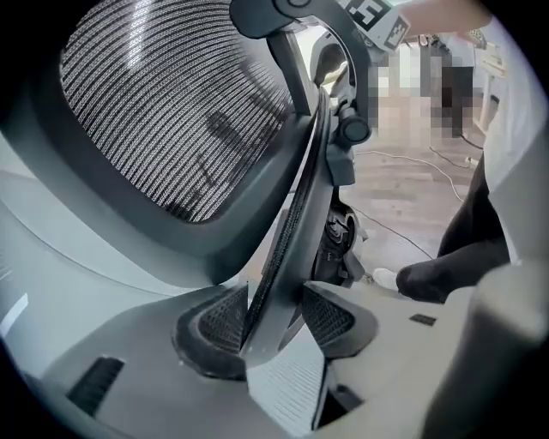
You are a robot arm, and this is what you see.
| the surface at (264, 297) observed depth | 8.2 centimetres |
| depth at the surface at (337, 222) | 32.6 centimetres |
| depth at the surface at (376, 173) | 101.8 centimetres |
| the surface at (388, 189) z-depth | 89.5 centimetres |
